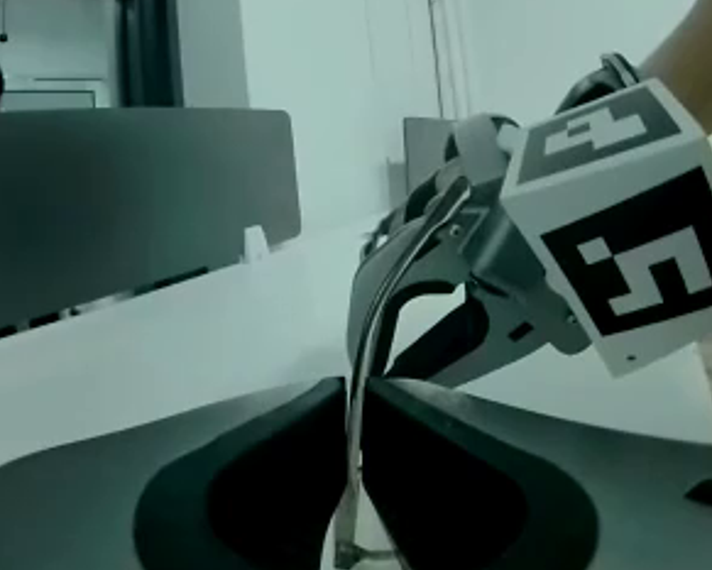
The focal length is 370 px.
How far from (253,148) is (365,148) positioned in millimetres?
513

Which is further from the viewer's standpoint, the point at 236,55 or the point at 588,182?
the point at 236,55

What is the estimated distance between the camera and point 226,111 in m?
0.523

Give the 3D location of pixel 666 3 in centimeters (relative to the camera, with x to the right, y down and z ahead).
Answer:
(134.8, -110.8, 99.2)

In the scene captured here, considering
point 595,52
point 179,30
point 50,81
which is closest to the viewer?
point 179,30

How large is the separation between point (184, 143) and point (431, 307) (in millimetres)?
409

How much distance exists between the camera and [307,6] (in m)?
0.730

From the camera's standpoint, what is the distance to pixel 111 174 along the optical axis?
0.409 metres

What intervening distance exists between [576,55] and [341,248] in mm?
1519

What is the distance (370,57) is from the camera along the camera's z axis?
99.0cm

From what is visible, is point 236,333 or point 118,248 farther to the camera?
point 118,248

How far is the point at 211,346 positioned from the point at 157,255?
217 millimetres

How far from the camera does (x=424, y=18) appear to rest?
1297 mm

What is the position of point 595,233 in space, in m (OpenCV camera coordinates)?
(0.073, -0.013, 0.101)

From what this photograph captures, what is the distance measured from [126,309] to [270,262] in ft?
0.781

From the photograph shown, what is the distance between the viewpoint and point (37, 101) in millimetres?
1867

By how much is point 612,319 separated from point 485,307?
6.7 centimetres

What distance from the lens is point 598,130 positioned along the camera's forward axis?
0.333 ft

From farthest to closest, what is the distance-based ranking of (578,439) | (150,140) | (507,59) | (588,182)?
(507,59)
(150,140)
(588,182)
(578,439)

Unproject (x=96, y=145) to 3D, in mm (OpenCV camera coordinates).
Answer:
(-328, -161, 384)

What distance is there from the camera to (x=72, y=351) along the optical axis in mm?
340

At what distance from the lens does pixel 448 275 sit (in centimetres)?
17.5
